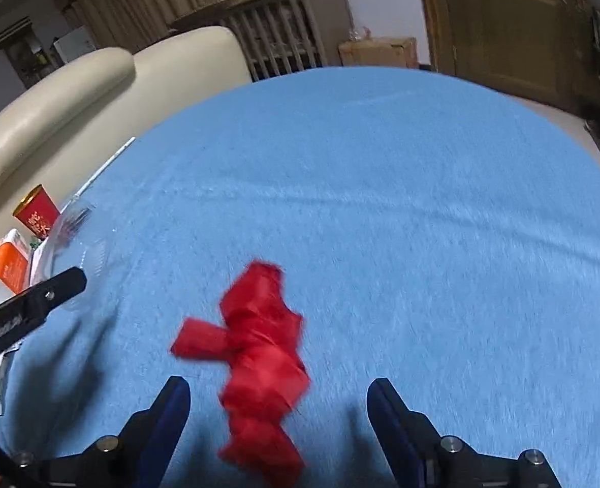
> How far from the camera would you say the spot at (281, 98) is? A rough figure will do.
485 millimetres
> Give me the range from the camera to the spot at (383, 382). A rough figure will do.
104 millimetres
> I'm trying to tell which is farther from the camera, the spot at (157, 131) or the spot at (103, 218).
the spot at (157, 131)
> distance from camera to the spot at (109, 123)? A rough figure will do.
563 millimetres
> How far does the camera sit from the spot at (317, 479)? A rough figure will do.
118 millimetres
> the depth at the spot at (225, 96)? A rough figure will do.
596 millimetres
